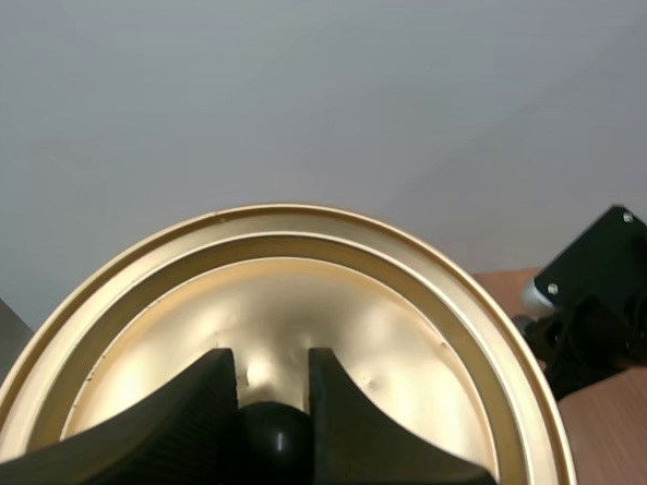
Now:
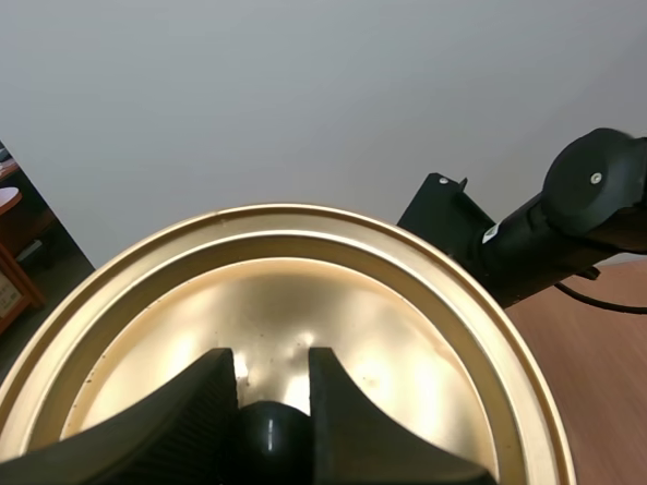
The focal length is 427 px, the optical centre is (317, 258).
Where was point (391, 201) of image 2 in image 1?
[325, 184]
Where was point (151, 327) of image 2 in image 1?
moved
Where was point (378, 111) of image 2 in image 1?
[317, 76]
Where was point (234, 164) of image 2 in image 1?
[129, 125]
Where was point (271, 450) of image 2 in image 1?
moved
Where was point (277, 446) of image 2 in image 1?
moved
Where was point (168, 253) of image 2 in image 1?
moved
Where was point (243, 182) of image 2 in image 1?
[143, 149]
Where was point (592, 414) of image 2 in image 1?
hidden
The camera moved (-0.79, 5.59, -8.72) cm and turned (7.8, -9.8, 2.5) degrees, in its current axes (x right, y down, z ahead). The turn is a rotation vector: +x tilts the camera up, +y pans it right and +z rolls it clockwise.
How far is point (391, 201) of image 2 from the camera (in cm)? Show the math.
In image 1: (325, 184)
Lens distortion: small
Without the rotation = (325, 184) rotated by (-7.8, 9.8, -2.5) degrees = (396, 240)
Parallax in y = 240 - 201 = 39 px
Pixels from centre = 240 - 258 = -18 px
Depth = (focal length × move down - pixels from centre × move ahead) / parallax = (427 × 5.59 - (-18) × (-8.72)) / 39 = (2386.93 - 156.96) / 39 = 2229.97 / 39 = 57.2 cm
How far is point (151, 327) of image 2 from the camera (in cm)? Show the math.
In image 1: it moved, so can't triangulate
Depth ≈ 14.9 cm
